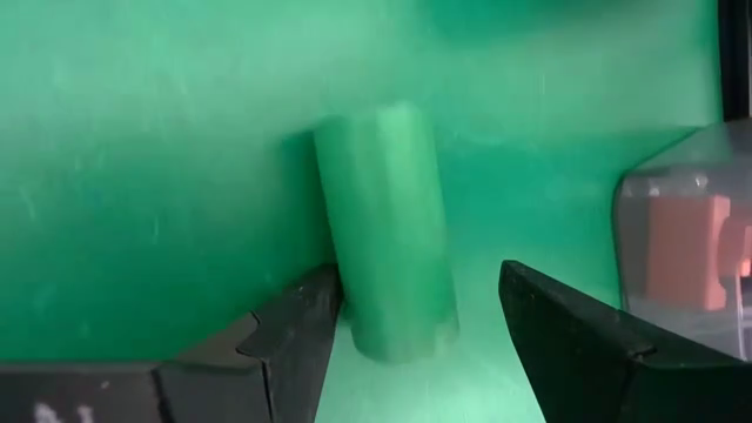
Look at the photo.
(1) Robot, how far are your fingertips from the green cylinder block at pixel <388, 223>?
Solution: roughly 1.0 inches
